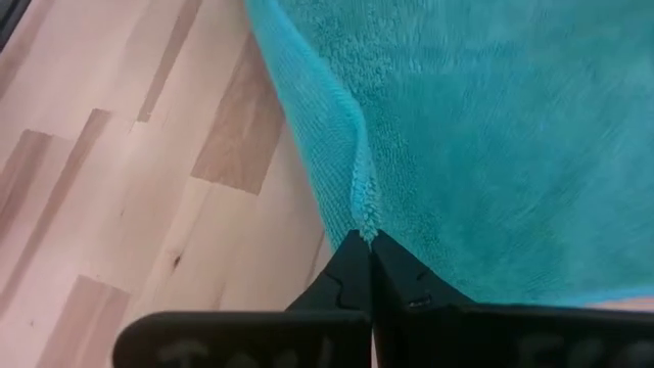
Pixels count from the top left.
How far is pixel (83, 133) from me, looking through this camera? Around 21.7 cm.
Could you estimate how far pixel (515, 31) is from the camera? Estimated at 19.0 cm.
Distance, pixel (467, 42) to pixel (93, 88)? Best guess: 24.5 cm.
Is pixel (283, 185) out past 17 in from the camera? No
